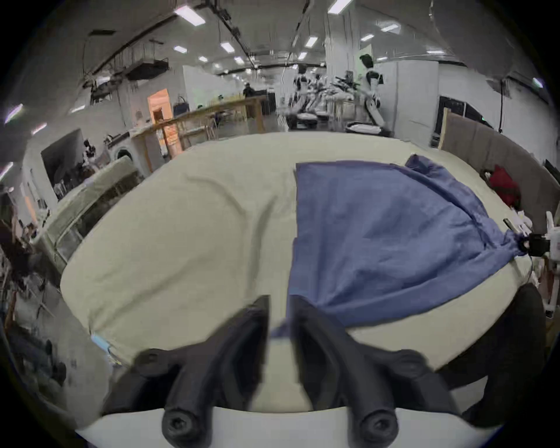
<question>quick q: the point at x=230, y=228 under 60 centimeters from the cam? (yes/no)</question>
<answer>Yes.</answer>
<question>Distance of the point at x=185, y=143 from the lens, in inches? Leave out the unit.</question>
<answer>102.6</answer>
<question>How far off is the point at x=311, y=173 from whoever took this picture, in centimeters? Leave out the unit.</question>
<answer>39.5</answer>
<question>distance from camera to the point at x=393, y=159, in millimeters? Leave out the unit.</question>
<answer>536</answer>
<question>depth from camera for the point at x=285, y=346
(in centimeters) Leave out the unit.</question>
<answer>14.1</answer>
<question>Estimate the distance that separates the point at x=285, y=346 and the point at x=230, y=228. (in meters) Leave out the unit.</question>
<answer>0.209</answer>
